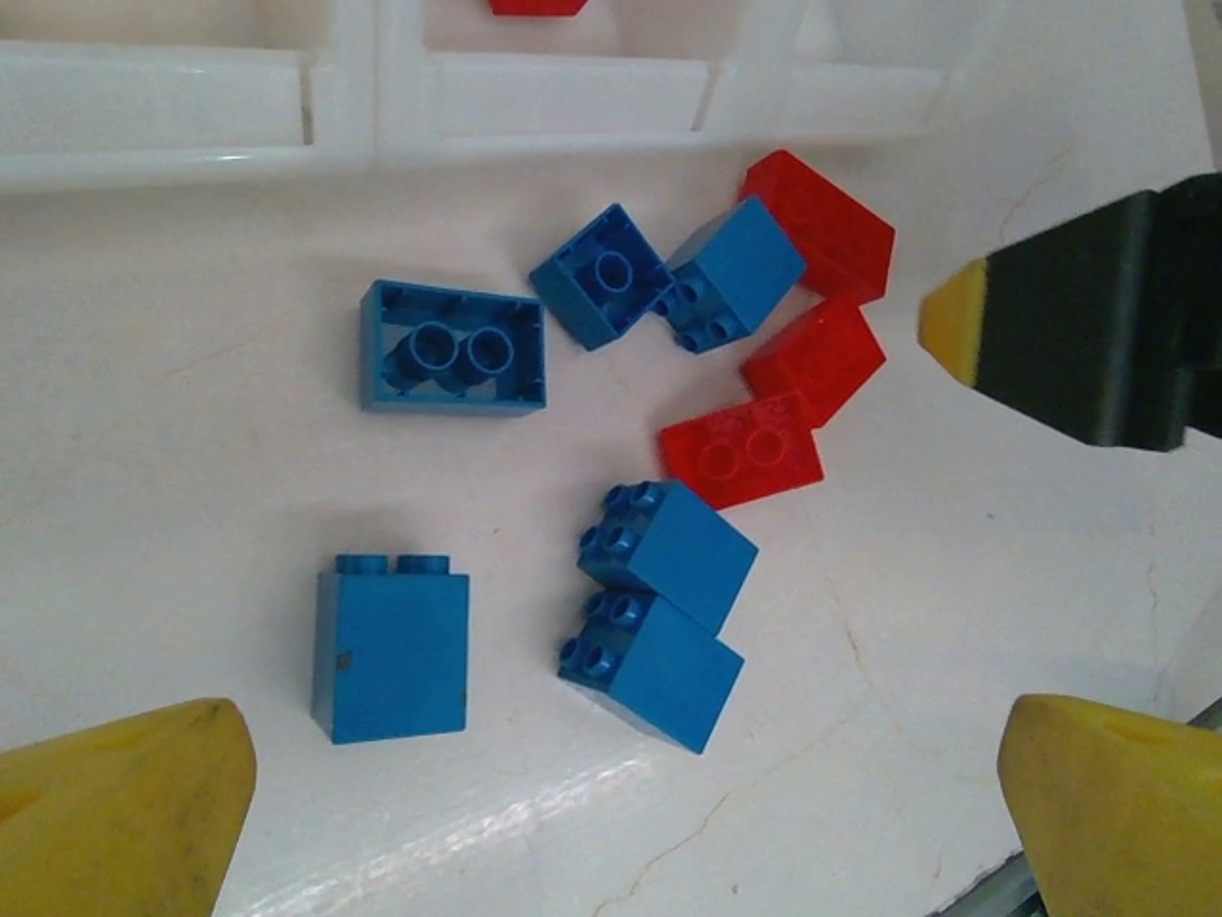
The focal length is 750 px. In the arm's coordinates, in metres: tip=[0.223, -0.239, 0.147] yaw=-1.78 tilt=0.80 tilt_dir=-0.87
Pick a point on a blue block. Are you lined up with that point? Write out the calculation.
Blue block: at (388, 629)
Going straight down, the gripper lands at: (400, 662)
Offset right in the picture ≈ -0.004 m
Offset up in the picture ≈ 0.007 m
Picture right, in the arm's axes = (cos(yaw), sin(yaw)) = (cos(-1.78), sin(-1.78)) = (-0.208, -0.978)
Picture up, in the arm's axes = (-sin(yaw), cos(yaw)) = (0.978, -0.208)
Move = offset right × picture right + offset up × picture up = -0.004 × (-0.208, -0.978) + 0.007 × (0.978, -0.208) = (0.008, 0.002) m
Target = tip + move = (0.223, -0.239) + (0.008, 0.002) = (0.231, -0.237) m
Length of the move = √(0.008² + 0.002²) = 0.008 m
Lined up (within 0.02 m)? 0.008 < 0.02, so yes
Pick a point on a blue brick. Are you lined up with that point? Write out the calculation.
Blue brick: at (663, 543)
Going straight down, the gripper lands at: (400, 662)
Offset right in the picture ≈ 0.075 m
Offset up in the picture ≈ 0.028 m
Picture right, in the arm's axes = (cos(yaw), sin(yaw)) = (cos(-1.78), sin(-1.78)) = (-0.208, -0.978)
Picture up, in the arm's axes = (-sin(yaw), cos(yaw)) = (0.978, -0.208)
Move = offset right × picture right + offset up × picture up = 0.075 × (-0.208, -0.978) + 0.028 × (0.978, -0.208) = (0.012, -0.079) m
Target = tip + move = (0.223, -0.239) + (0.012, -0.079) = (0.235, -0.318) m
Length of the move = √(0.012² + (-0.079)²) = 0.080 m
Lined up (within 0.02 m)? 0.080 ≥ 0.02, so no
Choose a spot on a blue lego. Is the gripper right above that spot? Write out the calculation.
Blue lego: at (604, 277)
Going straight down, the gripper lands at: (400, 662)
Offset right in the picture ≈ 0.065 m
Offset up in the picture ≈ 0.113 m
Picture right, in the arm's axes = (cos(yaw), sin(yaw)) = (cos(-1.78), sin(-1.78)) = (-0.208, -0.978)
Picture up, in the arm's axes = (-sin(yaw), cos(yaw)) = (0.978, -0.208)
Move = offset right × picture right + offset up × picture up = 0.065 × (-0.208, -0.978) + 0.113 × (0.978, -0.208) = (0.097, -0.087) m
Target = tip + move = (0.223, -0.239) + (0.097, -0.087) = (0.320, -0.326) m
Length of the move = √(0.097² + (-0.087)²) = 0.130 m
Lined up (within 0.02 m)? 0.130 ≥ 0.02, so no
